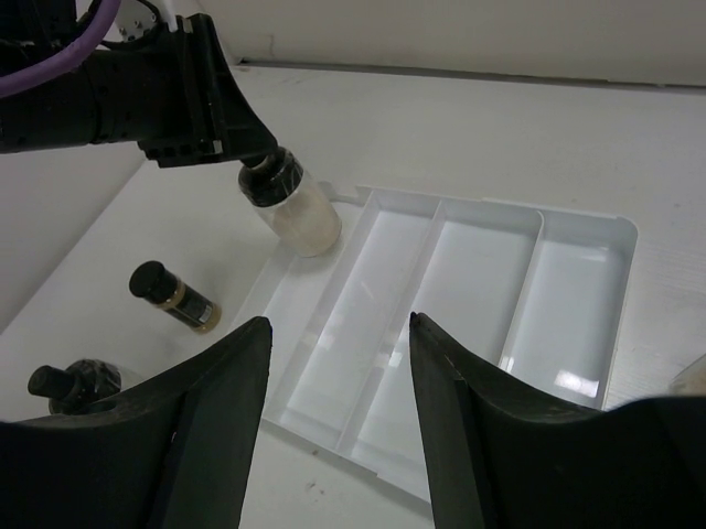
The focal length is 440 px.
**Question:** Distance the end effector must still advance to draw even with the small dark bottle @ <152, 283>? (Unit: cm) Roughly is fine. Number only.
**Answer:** 18

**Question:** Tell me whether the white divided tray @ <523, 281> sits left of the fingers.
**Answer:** No

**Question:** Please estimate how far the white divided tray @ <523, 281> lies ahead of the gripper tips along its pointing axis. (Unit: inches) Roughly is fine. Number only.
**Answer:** 7

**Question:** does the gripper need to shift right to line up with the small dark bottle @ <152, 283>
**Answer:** No

